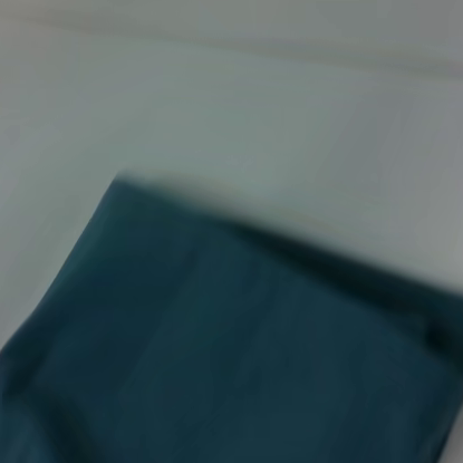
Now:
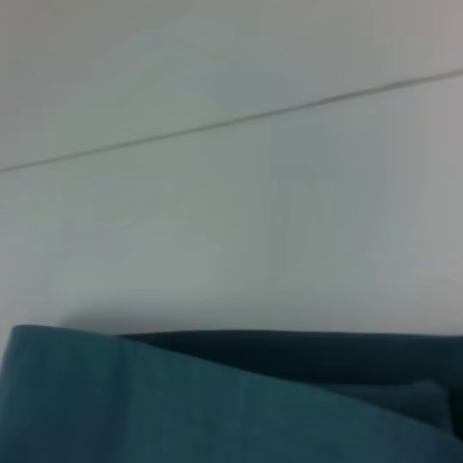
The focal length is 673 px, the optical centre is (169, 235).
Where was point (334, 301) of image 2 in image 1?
[384, 231]
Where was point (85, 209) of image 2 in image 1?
[200, 90]
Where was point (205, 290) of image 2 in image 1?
[285, 191]
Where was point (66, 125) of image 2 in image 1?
[200, 7]
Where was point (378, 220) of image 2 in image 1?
[441, 180]
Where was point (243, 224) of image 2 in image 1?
[331, 148]
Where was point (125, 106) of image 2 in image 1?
[258, 7]
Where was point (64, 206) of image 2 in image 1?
[182, 82]
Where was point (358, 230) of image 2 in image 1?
[422, 182]
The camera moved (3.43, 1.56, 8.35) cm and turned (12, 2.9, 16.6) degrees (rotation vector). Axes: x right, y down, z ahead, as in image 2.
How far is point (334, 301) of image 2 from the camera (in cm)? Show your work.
Same point in image 1: (384, 231)
Lens distortion: small
Corrected for the turn = (384, 231) rotated by (-12, -2.9, -16.6) degrees = (360, 314)
Shift in x = 360 - 334 = 26 px
Pixels from centre = 360 - 169 = 191 px
Depth = (focal length * move right - pixels from centre * move ahead) / shift = (673 * 3.43 - 191 * 8.35) / 26 = (2308.39 - 1594.85) / 26 = 713.54 / 26 = 27.4 cm
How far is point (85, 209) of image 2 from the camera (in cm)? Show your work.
Same point in image 1: (200, 90)
Lens distortion: small
Corrected for the turn = (200, 90) rotated by (-12, -2.9, -16.6) degrees = (144, 233)
Shift in x = 144 - 85 = 59 px
Pixels from centre = 144 - 169 = -25 px
Depth = (focal length * move right - pixels from centre * move ahead) / shift = (673 * 3.43 - (-25) * 8.35) / 59 = (2308.39 - (-208.75)) / 59 = 2517.14 / 59 = 42.7 cm
